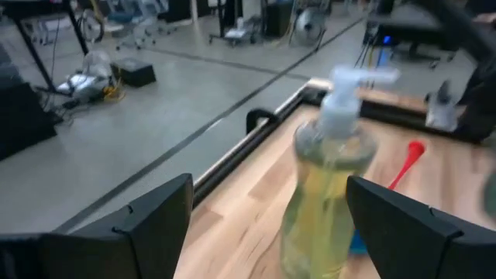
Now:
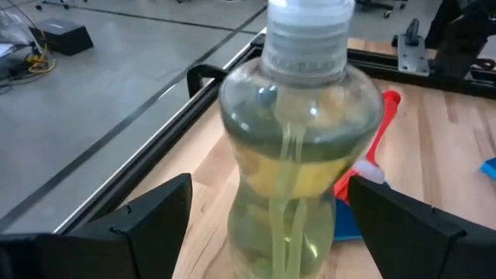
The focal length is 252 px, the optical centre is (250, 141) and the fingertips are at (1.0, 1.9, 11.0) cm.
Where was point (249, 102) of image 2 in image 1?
[309, 141]
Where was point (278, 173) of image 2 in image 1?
[320, 179]
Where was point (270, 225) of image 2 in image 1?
[312, 217]
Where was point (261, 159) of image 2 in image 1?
[311, 171]
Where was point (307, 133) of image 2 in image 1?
[336, 160]
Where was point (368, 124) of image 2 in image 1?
[369, 154]
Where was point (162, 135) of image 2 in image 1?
[225, 161]
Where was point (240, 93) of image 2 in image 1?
[305, 136]
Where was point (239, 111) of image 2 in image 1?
[303, 145]
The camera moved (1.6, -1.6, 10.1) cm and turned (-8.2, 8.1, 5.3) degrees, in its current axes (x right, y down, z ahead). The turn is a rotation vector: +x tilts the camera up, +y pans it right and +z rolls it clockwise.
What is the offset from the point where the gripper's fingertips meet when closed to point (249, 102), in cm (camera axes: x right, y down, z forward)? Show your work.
Same point in image 1: (309, 141)
Lens distortion: small
Corrected for the turn = (309, 141) rotated by (8.2, -8.1, -5.3) degrees = (271, 101)
Parallax in x = 271 − 249 = 22 px
Pixels from centre = 271 − 250 = 21 px
Depth = (focal length × move right − pixels from centre × move ahead) ÷ parallax = (252 × 1.6 − 21 × 10.1) ÷ 22 = (403.2 − 212.1) ÷ 22 = 191.1 ÷ 22 = 8.7 cm
Right of the camera = (x − centre x) × depth ÷ focal length = (249 − 250) × 8.7 ÷ 252 = 0.0 cm
Down from the camera = (y − centre y) × depth ÷ focal length = (102 − 141) × 8.7 ÷ 252 = -1.3 cm
Offset = (right, down, depth) − fingertips = (0.0, -1.3, 8.7) − (1.0, 1.9, 11.0) = (-1.0, -3.2, -2.3) cm
If I closed now, would that point be between the fingertips? no
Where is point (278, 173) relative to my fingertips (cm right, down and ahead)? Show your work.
Same point in image 1: (320, 179)
Lens distortion: small
Corrected for the turn = (320, 179) rotated by (8.2, -8.1, -5.3) degrees = (284, 137)
Parallax in y = 137 − 173 = -36 px
Pixels from centre = 137 − 141 = -4 px
Depth = (focal length × move down − pixels from centre × move ahead) ÷ parallax = (252 × (-1.6) − (-4) × 10.1) ÷ (-36) = (-403.2 − (-40.4)) ÷ (-36) = -362.8 ÷ (-36) = 10.1 cm
Right of the camera = (x − centre x) × depth ÷ focal length = (278 − 250) × 10.1 ÷ 252 = 1.1 cm
Down from the camera = (y − centre y) × depth ÷ focal length = (173 − 141) × 10.1 ÷ 252 = 1.3 cm
Offset = (right, down, depth) − fingertips = (1.1, 1.3, 10.1) − (1.0, 1.9, 11.0) = (0.1, -0.6, -0.9) cm
If I closed now, would that point be between the fingertips? yes
